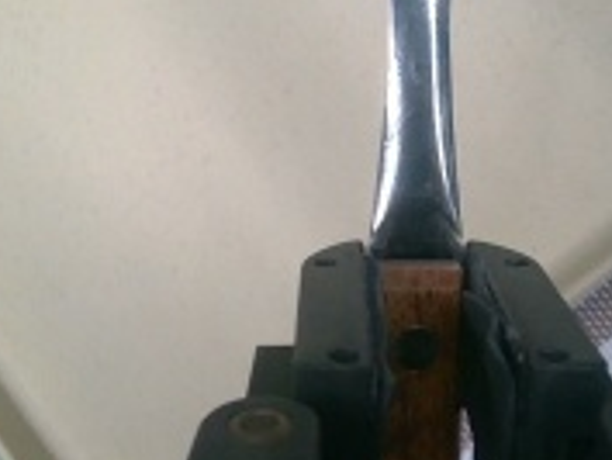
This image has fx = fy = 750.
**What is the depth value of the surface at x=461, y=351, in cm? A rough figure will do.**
9 cm or so.

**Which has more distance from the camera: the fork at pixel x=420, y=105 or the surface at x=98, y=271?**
The farther one is the surface at x=98, y=271.

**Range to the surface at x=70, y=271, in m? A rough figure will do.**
Looks like 0.21 m.

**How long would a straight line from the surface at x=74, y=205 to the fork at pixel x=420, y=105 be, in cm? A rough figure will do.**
Approximately 14 cm.

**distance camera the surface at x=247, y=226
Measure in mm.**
It's about 204 mm away.

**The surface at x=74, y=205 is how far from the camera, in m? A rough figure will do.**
The surface at x=74, y=205 sits about 0.22 m away.

